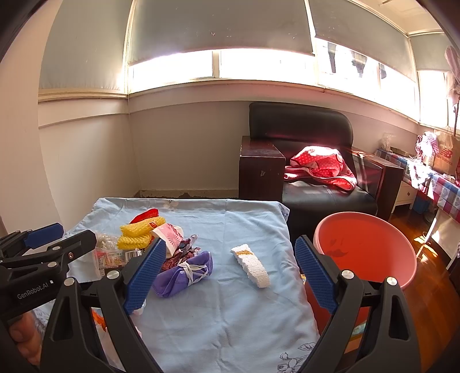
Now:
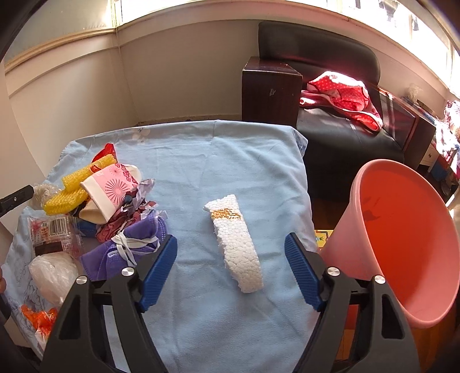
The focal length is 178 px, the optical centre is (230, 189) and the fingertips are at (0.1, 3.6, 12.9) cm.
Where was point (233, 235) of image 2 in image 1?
[250, 261]
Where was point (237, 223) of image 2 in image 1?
[252, 256]
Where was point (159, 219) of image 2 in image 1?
[209, 254]
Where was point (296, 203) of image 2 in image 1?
[283, 245]
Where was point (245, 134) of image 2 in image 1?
[247, 208]
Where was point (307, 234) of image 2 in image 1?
[291, 260]
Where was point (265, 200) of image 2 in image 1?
[265, 246]
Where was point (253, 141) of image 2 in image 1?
[253, 213]
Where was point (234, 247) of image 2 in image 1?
[252, 266]
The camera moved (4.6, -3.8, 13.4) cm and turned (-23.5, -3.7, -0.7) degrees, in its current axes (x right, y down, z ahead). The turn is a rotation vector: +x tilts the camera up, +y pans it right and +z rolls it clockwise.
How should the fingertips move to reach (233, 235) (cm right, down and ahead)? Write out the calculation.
Same point in image 1: (250, 261)
Lens distortion: too large to triangulate
Depth: about 14.4 cm
Right of the camera = (x - centre x) * depth / focal length = (233 - 230) * 14.4 / 178 = 0.2 cm
Down from the camera = (y - centre y) * depth / focal length = (235 - 189) * 14.4 / 178 = 3.7 cm
From the fingertips = (right, down, depth) - fingertips = (0.2, 3.7, 14.4) - (0.1, 3.6, 12.9) = (0.1, 0.1, 1.5) cm
Is that point where the fingertips would close? maybe
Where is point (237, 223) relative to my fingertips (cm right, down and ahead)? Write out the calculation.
Same point in image 1: (252, 256)
Lens distortion: too large to triangulate
Depth: about 15.4 cm
Right of the camera = (x - centre x) * depth / focal length = (237 - 230) * 15.4 / 178 = 0.6 cm
Down from the camera = (y - centre y) * depth / focal length = (223 - 189) * 15.4 / 178 = 2.9 cm
From the fingertips = (right, down, depth) - fingertips = (0.6, 2.9, 15.4) - (0.1, 3.6, 12.9) = (0.5, -0.7, 2.5) cm
Is that point where the fingertips would close? no
